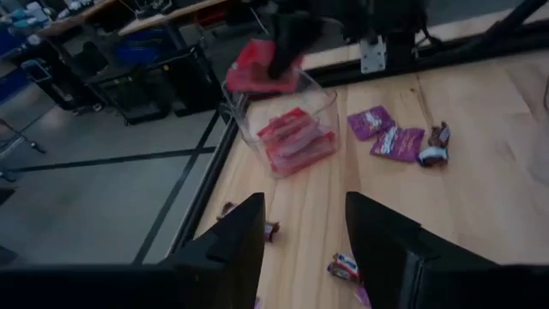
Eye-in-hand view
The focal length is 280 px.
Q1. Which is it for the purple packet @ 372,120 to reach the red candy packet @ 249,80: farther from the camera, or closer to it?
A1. closer

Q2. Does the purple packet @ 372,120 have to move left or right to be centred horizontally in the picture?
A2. left

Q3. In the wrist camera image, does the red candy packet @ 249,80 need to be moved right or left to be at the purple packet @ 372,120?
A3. right

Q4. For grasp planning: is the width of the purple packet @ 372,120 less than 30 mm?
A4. no

